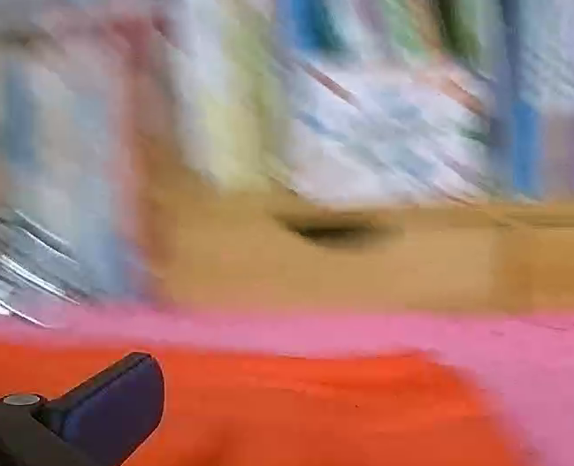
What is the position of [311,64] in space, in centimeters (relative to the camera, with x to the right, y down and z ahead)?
(1.4, -10.5, 40.8)

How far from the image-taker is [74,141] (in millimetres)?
451

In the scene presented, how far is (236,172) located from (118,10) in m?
0.143

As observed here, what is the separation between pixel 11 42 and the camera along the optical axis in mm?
444

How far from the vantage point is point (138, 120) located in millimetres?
443

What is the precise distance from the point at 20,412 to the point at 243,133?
353 millimetres

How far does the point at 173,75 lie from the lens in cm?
44.2

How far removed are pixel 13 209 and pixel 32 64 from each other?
0.344ft

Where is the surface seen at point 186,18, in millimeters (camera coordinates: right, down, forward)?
(-72, -146, 438)

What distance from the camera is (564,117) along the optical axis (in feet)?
1.342

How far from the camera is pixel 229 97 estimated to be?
0.433 metres

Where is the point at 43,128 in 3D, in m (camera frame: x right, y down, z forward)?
(-0.176, -0.073, 0.452)

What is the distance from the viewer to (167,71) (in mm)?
443

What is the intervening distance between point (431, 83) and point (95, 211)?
0.797 ft

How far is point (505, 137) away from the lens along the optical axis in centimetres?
41.2

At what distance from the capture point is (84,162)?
45.1 centimetres
